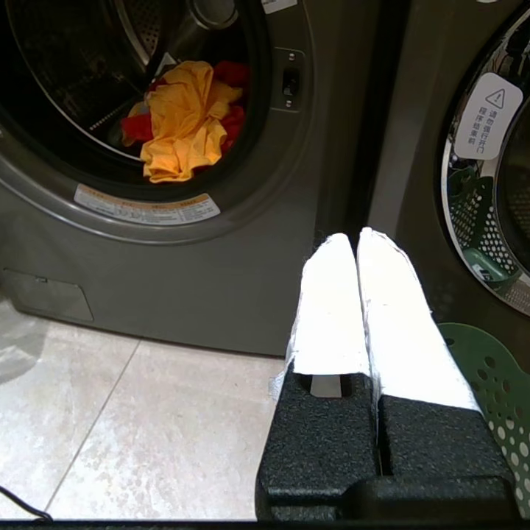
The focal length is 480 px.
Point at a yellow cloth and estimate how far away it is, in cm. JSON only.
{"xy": [187, 101], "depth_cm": 78.4}
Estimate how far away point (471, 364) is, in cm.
70.9
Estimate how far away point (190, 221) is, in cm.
77.0
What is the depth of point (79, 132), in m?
0.81
